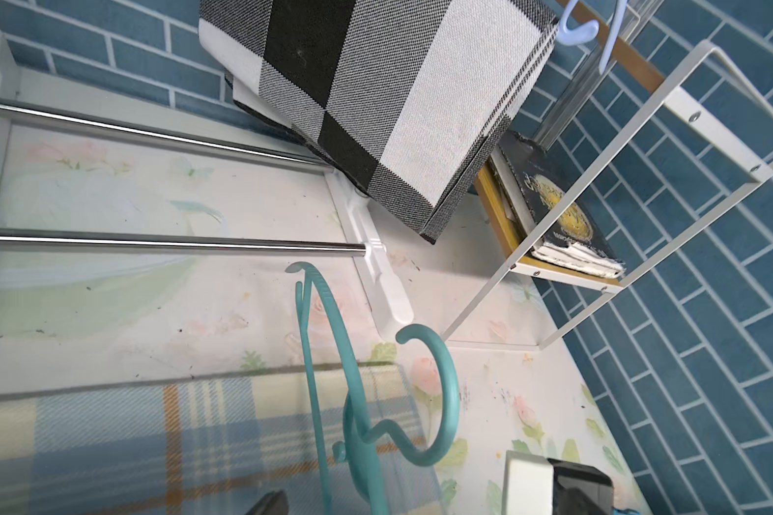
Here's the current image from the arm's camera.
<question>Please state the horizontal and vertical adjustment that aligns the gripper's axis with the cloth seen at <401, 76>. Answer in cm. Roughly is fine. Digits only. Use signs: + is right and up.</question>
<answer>[-2, 13]</answer>
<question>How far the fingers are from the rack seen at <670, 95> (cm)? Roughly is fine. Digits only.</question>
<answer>29</answer>
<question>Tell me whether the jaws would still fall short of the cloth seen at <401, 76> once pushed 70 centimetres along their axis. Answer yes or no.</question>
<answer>no</answer>
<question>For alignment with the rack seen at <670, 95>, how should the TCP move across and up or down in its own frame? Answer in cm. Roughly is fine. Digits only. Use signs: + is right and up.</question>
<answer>[17, 11]</answer>
